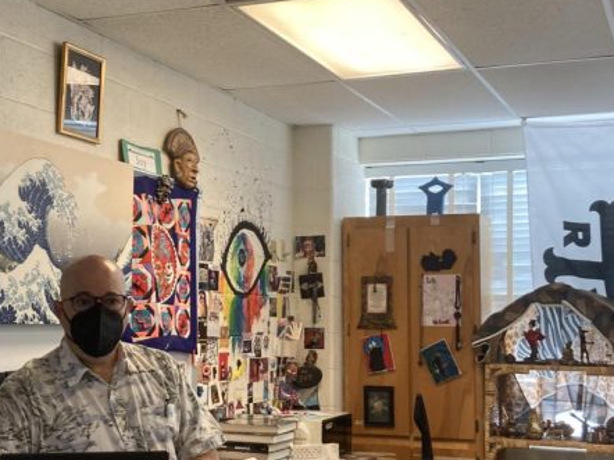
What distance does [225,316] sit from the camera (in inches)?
187

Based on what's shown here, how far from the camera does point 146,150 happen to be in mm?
4075

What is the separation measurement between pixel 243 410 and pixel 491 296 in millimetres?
1651

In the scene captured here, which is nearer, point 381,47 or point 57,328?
point 57,328

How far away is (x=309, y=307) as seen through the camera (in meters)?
5.61

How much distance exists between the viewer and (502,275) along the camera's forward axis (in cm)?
584

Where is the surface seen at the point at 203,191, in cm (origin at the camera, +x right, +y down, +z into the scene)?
(-51, -19, 460)

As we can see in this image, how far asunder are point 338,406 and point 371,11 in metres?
2.63

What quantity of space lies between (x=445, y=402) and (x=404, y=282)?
72 centimetres

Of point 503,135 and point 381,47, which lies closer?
point 381,47

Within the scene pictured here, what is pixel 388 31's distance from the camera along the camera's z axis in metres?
4.03

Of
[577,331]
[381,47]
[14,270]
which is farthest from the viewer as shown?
[577,331]

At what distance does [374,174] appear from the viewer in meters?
6.24

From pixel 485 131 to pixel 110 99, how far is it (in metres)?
2.82

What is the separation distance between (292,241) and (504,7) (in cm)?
246

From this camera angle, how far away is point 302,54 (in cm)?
418

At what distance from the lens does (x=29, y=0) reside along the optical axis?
11.1ft

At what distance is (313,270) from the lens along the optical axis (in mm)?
5627

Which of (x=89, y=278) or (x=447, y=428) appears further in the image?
(x=447, y=428)

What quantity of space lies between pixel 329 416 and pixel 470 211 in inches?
64.9

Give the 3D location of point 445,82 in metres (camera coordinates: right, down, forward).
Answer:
(0.68, -0.72, 4.70)

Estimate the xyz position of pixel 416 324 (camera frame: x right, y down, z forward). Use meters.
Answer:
(0.62, 0.54, 5.39)

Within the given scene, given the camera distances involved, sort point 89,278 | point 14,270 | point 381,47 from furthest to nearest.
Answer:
1. point 381,47
2. point 14,270
3. point 89,278
